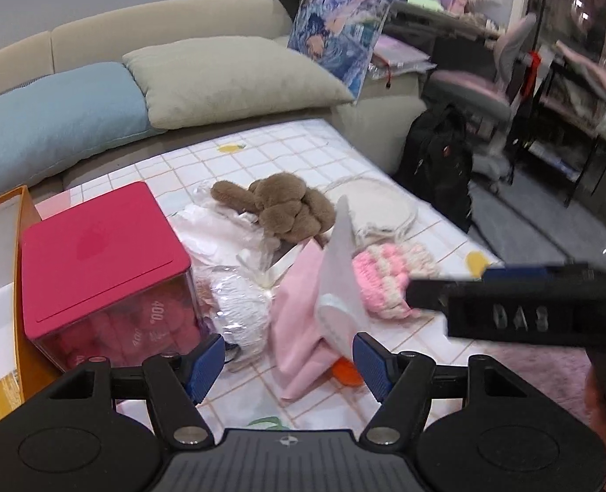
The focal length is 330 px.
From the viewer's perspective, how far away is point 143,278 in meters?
0.18

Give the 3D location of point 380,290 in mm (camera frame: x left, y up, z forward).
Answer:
(-73, -42, 302)

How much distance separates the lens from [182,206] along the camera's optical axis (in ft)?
1.35

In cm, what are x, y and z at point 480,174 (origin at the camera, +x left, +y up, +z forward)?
(-84.2, 34.7, 137.2)

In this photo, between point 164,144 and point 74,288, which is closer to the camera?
point 74,288

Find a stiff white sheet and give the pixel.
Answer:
(337, 272)

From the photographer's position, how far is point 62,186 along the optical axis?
47.8cm

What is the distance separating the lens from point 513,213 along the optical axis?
123.5 cm

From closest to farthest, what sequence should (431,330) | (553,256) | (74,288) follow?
(74,288) → (431,330) → (553,256)

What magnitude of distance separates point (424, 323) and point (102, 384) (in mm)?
306

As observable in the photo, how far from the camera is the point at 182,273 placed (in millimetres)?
187

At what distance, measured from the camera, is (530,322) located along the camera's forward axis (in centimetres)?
10.1

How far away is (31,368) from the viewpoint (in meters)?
0.14

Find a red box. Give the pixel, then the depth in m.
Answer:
(98, 267), 0.178 m

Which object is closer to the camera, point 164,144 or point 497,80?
point 164,144

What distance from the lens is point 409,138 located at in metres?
0.86

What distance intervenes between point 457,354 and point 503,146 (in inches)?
58.58

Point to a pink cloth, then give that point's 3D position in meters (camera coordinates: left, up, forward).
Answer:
(302, 320), at (0.000, -0.058, 0.250)

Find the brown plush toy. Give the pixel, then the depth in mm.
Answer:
[286, 210], 283 mm

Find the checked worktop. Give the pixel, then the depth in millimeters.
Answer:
(301,144), 561 millimeters

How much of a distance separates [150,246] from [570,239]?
5.546 feet

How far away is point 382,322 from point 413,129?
743 mm
